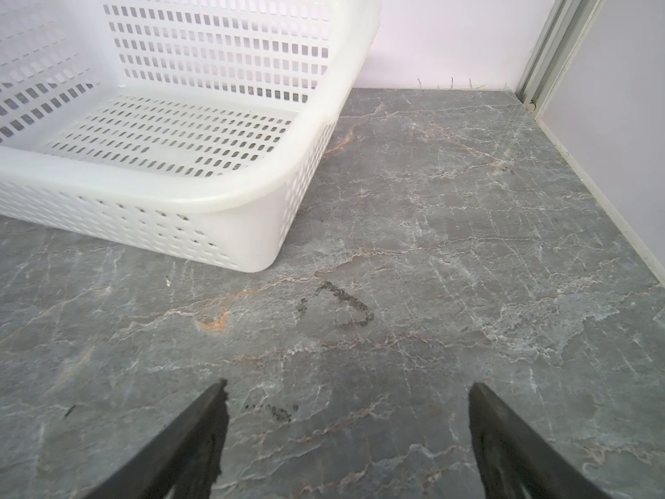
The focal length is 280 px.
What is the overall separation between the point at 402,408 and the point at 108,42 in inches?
17.43

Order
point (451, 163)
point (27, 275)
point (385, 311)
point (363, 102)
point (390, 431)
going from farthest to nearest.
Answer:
point (363, 102)
point (451, 163)
point (27, 275)
point (385, 311)
point (390, 431)

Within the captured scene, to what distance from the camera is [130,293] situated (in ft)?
0.63

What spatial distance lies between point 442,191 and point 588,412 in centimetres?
16.8

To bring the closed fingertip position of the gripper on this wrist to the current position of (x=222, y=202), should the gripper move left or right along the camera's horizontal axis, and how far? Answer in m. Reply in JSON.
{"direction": "left", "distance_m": 0.040}

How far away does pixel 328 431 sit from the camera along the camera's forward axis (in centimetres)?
14.4

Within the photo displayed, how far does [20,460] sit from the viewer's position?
14.2 cm

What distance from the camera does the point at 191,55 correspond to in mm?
303

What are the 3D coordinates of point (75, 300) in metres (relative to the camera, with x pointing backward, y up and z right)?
(-0.191, -0.031, -0.166)

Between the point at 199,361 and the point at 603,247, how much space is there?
0.30 m

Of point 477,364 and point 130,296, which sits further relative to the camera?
point 130,296

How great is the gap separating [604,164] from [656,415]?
25.9 cm

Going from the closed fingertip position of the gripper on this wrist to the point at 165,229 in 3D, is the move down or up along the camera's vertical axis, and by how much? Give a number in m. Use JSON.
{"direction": "up", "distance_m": 0.058}

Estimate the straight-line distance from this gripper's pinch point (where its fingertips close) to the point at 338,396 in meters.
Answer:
0.06

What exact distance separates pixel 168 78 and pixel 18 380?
30.2 cm

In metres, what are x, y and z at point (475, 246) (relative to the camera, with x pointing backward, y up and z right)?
(-0.210, 0.002, 0.110)

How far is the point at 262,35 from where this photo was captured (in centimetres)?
27.2

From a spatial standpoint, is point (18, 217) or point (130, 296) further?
point (18, 217)

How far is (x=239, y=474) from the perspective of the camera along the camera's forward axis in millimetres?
136

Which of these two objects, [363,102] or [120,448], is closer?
[120,448]

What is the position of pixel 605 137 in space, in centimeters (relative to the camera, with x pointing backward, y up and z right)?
(-29.1, 11.7, 30.3)

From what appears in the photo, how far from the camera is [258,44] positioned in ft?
0.92

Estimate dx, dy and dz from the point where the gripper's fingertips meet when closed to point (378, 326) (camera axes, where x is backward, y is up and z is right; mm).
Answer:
(-79, 3, 26)

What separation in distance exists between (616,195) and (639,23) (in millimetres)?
162

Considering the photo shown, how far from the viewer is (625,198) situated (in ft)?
0.88

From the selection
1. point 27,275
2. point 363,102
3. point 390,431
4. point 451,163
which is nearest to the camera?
point 390,431

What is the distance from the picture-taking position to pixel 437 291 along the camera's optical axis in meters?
0.19
